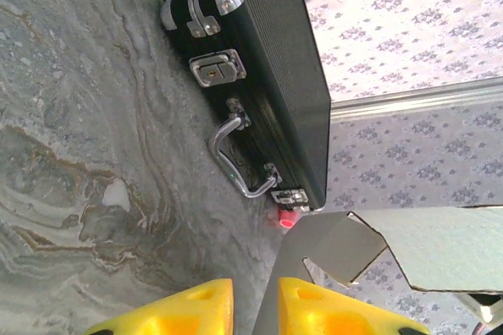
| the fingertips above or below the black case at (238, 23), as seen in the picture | Below. |
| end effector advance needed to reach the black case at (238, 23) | 18.0 cm. |
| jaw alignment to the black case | 1.1 cm left / 6.6 cm up. |
